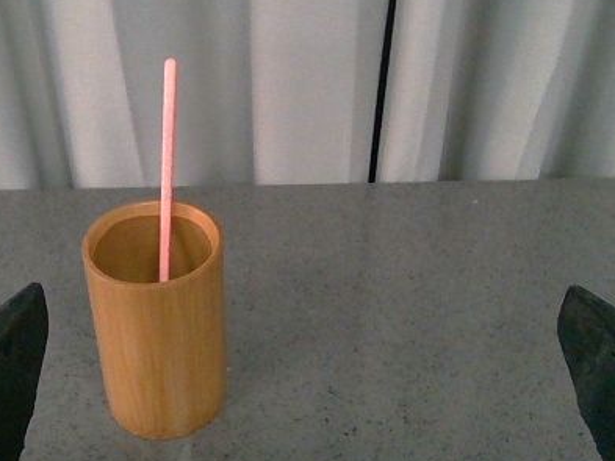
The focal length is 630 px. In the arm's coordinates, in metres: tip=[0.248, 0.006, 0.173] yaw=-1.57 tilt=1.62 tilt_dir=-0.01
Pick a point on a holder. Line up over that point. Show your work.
Holder: at (158, 350)
Going straight down, the gripper lands: below the picture
Error right in the picture ≈ -0.059 m
Error up in the picture ≈ 0.186 m
Picture right, in the arm's axes = (cos(yaw), sin(yaw)) = (cos(-1.57), sin(-1.57)) = (0.001, -1.000)
Picture up, in the arm's axes = (-sin(yaw), cos(yaw)) = (1.000, 0.001)
Move = error right * picture right + error up * picture up = -0.059 * (0.001, -1.000) + 0.186 * (1.000, 0.001) = (0.186, 0.059) m
New position = tip + move = (0.248, 0.006) + (0.186, 0.059) = (0.434, 0.065) m
Distance to move = sqrt(0.186^2 + 0.059^2) = 0.195 m
Lined up before moving (within 0.02 m)? 0.195 >= 0.02, so no
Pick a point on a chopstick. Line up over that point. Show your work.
Chopstick: at (168, 172)
Going straight down, the gripper lands: below the picture
Error right in the picture ≈ -0.057 m
Error up in the picture ≈ 0.268 m
Picture right, in the arm's axes = (cos(yaw), sin(yaw)) = (cos(-1.57), sin(-1.57)) = (0.001, -1.000)
Picture up, in the arm's axes = (-sin(yaw), cos(yaw)) = (1.000, 0.001)
Move = error right * picture right + error up * picture up = -0.057 * (0.001, -1.000) + 0.268 * (1.000, 0.001) = (0.268, 0.057) m
New position = tip + move = (0.248, 0.006) + (0.268, 0.057) = (0.516, 0.063) m
Distance to move = sqrt(0.268^2 + 0.057^2) = 0.274 m
Lined up before moving (within 0.02 m)? 0.274 >= 0.02, so no
